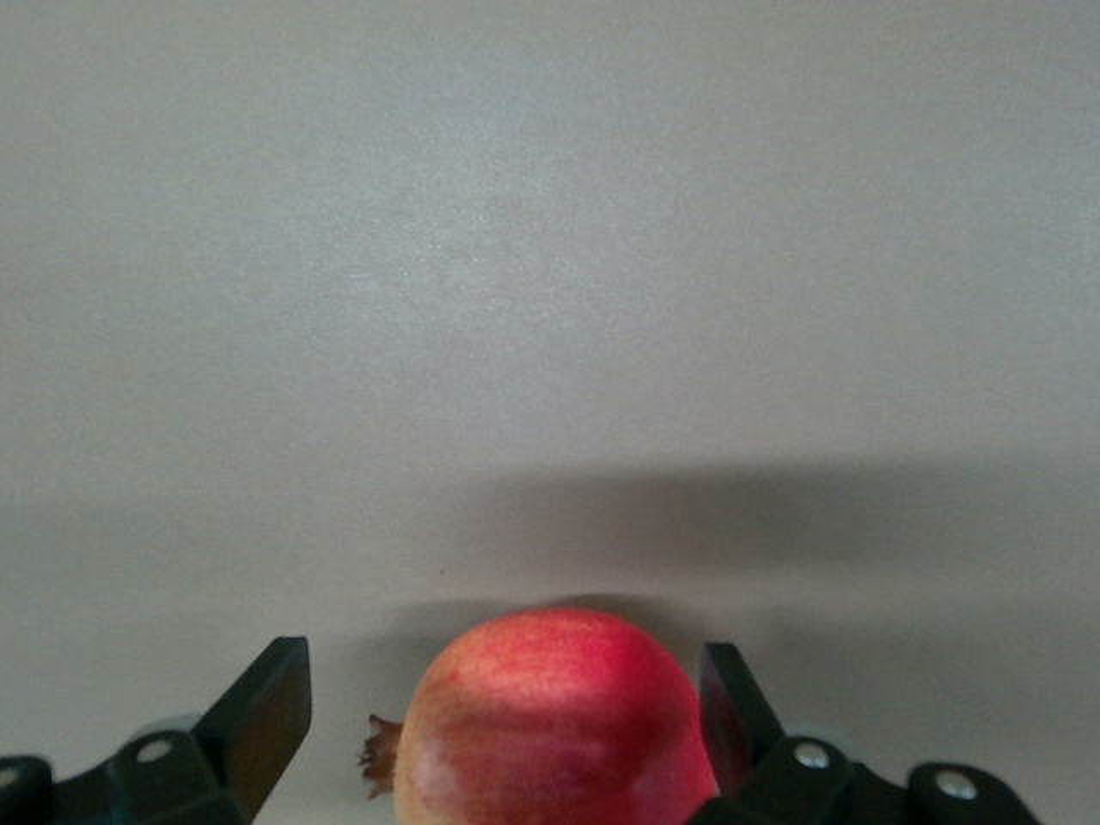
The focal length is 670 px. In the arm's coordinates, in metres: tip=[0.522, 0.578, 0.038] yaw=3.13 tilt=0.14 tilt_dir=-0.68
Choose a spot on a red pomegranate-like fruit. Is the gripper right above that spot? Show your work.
Red pomegranate-like fruit: at (550, 722)
Going straight down, the gripper lands at: (510, 657)
Error right in the image ≈ 0.011 m
Error up in the image ≈ -0.011 m
Image right, in the arm's axes = (cos(yaw), sin(yaw)) = (cos(3.13), sin(3.13)) = (-1.000, 0.012)
Image up, in the arm's axes = (-sin(yaw), cos(yaw)) = (-0.012, -1.000)
Move = error right × image right + error up × image up = 0.011 × (-1.000, 0.012) + (-0.011) × (-0.012, -1.000) = (-0.011, 0.011) m
Goal = tip + move = (0.522, 0.578) + (-0.011, 0.011) = (0.511, 0.589) m
Distance to move = √((-0.011)² + 0.011²) = 0.016 m
Lined up (within 0.02 m)? 0.016 < 0.02, so yes
